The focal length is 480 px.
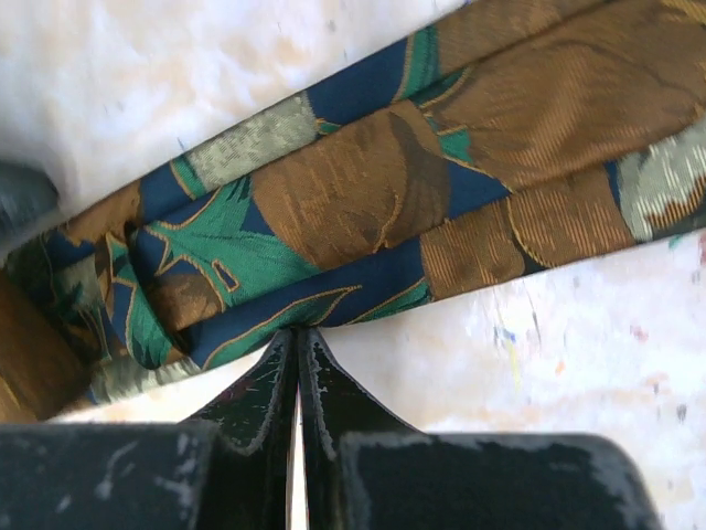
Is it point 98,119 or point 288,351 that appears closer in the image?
point 288,351

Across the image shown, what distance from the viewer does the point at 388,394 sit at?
153mm

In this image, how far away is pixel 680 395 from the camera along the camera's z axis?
5.62 inches

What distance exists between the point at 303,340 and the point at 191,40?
8.9 cm

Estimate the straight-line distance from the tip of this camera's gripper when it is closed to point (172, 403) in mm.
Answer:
54

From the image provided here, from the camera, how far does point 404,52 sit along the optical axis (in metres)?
0.122

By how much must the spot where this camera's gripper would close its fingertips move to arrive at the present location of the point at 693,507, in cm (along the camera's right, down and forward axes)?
(12.0, 5.2, 0.4)

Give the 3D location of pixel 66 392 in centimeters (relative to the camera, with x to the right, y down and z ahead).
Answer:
(-8.8, 3.9, 13.8)

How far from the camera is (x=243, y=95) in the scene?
13.2 centimetres

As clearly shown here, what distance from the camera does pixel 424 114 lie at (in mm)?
121

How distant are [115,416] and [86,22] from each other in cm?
12.9

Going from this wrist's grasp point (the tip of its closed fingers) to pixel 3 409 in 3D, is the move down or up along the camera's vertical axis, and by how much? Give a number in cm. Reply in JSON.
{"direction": "down", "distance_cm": 1.7}

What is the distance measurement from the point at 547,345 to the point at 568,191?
46 mm

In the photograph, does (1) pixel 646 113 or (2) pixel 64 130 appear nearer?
(1) pixel 646 113

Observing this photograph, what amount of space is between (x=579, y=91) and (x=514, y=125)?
16 millimetres

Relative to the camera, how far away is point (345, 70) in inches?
4.96

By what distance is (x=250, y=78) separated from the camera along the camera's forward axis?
0.131 meters

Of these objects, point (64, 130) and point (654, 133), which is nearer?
point (654, 133)

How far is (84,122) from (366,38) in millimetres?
88

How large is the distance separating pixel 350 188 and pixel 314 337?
0.134ft

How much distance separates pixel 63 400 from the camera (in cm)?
13.7

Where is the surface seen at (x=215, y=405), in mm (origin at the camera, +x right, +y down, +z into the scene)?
(-25, 25, 83)

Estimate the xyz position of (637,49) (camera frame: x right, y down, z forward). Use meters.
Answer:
(0.064, -0.049, 0.114)

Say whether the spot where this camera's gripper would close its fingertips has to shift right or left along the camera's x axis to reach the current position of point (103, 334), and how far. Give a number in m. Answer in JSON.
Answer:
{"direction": "left", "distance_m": 0.062}

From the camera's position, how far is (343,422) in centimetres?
7.6
